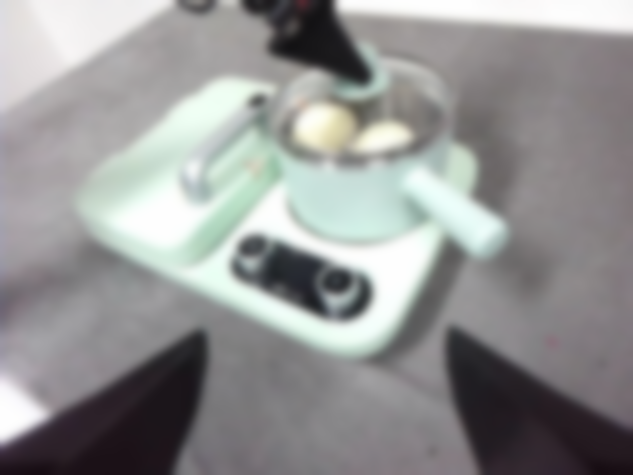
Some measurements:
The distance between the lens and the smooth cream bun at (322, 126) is 40.4cm.
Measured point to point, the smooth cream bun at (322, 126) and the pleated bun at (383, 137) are 5.7cm apart.
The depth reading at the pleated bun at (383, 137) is 38.7cm.
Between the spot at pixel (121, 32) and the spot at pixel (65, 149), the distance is 74.3cm.
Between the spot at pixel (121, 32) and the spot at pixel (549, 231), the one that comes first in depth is the spot at pixel (549, 231).
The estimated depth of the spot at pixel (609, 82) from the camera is 57.2cm.
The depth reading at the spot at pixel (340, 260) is 38.2cm.
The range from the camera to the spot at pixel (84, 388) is 40.5cm.
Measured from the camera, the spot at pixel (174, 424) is 10.1cm away.
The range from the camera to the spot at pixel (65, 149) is 68.2cm.
